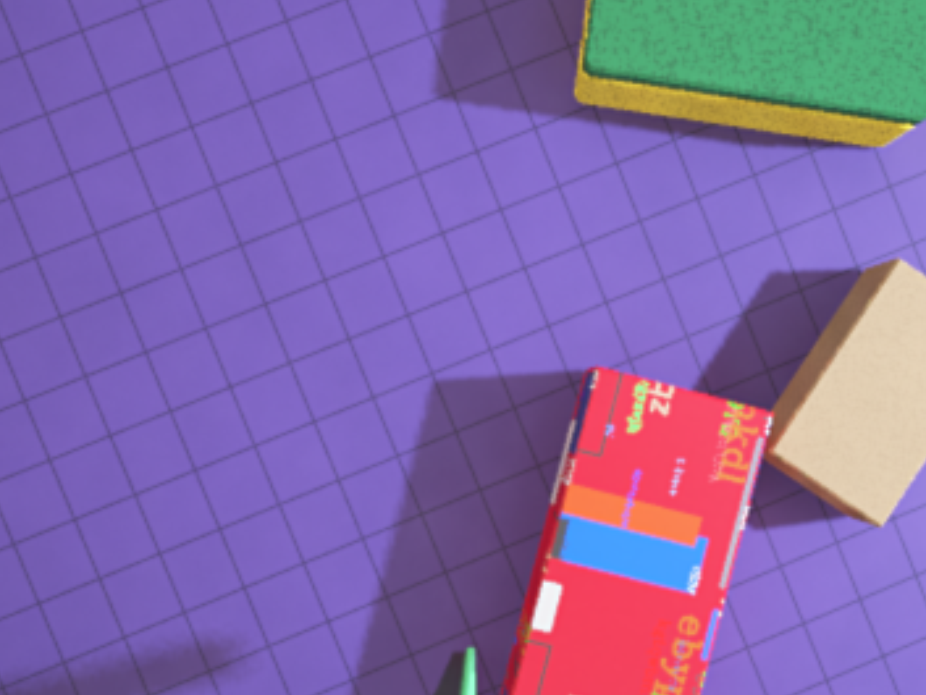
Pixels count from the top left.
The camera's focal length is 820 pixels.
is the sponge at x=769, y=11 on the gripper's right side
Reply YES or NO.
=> YES
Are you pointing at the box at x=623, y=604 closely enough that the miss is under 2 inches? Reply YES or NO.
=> YES
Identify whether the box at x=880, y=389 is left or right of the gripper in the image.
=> right
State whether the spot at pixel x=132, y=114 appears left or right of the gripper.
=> left
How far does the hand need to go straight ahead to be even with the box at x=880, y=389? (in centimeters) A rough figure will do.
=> 8
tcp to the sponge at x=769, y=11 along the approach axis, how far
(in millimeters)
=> 96
